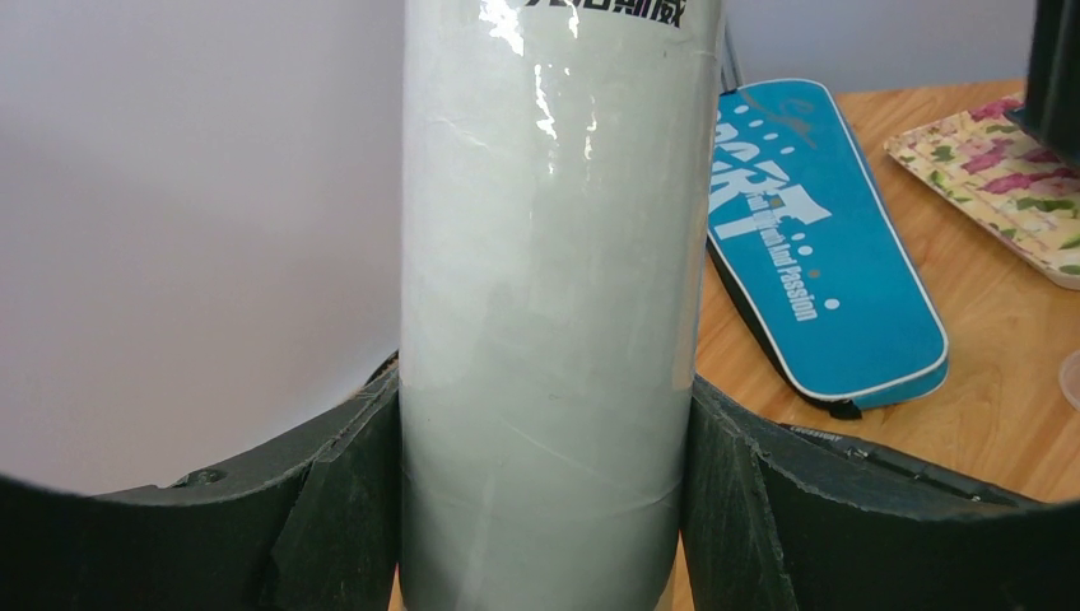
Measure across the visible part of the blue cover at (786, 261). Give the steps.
Real span: about 15.5 cm
Endpoints: (729, 289), (887, 215)
Apparent span = sqrt((887 - 729)^2 + (289 - 215)^2) = 174 px
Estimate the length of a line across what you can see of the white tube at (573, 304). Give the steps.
Real span: about 5.5 cm
Endpoints: (402, 302), (697, 307)
Apparent span = sqrt((697 - 402)^2 + (307 - 302)^2) = 295 px
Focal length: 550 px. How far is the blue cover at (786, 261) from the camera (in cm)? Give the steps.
Distance from the camera = focal length * real span / apparent span = 550 * 15.5 / 174 = 49.0 cm
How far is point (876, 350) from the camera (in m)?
0.377
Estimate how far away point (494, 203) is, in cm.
8.9
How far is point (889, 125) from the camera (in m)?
0.653
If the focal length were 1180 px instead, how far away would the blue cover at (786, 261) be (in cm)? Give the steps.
Distance from the camera = focal length * real span / apparent span = 1180 * 15.5 / 174 = 105.1 cm
